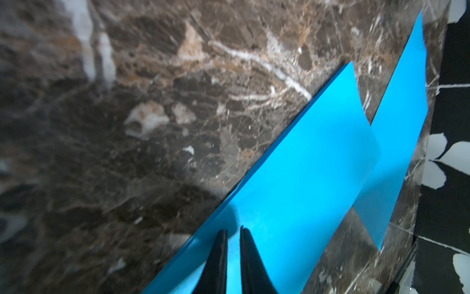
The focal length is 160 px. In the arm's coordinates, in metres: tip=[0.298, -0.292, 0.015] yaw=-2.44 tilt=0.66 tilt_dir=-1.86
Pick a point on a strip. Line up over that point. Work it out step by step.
Strip: at (305, 178)
Where the gripper would land: (230, 234)
Error right in the image ≈ 0.070 m
Error up in the image ≈ 0.019 m
Image right, in the arm's axes = (cos(yaw), sin(yaw)) = (cos(-2.44), sin(-2.44)) = (-0.764, -0.645)
Image up, in the arm's axes = (-sin(yaw), cos(yaw)) = (0.645, -0.764)
Move = error right × image right + error up × image up = 0.070 × (-0.764, -0.645) + 0.019 × (0.645, -0.764) = (-0.041, -0.060) m
Goal = tip + move = (0.298, -0.292) + (-0.041, -0.060) = (0.257, -0.352) m
Length of the move = √((-0.041)² + (-0.060)²) = 0.073 m
Lined up before moving (within 0.02 m)? 0.073 ≥ 0.02, so no
